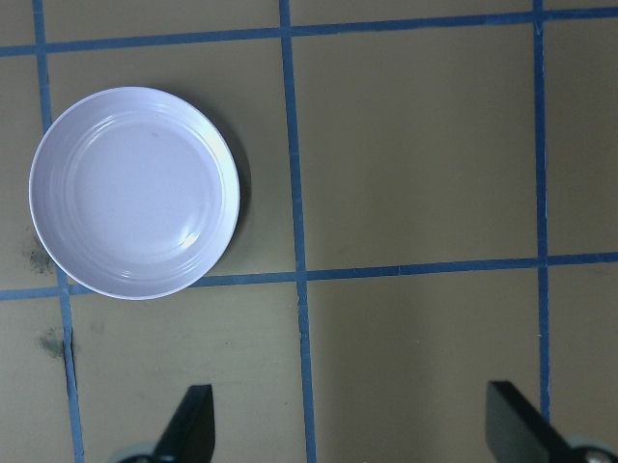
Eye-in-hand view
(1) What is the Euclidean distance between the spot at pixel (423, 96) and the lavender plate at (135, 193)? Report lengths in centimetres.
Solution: 29.6
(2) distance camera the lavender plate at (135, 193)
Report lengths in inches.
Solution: 17.3
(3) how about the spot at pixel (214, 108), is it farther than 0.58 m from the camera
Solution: No
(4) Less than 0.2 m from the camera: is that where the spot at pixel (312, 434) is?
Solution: No
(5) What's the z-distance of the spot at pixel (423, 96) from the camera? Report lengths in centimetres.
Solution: 43.2
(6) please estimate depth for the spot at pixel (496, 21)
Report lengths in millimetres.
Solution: 427
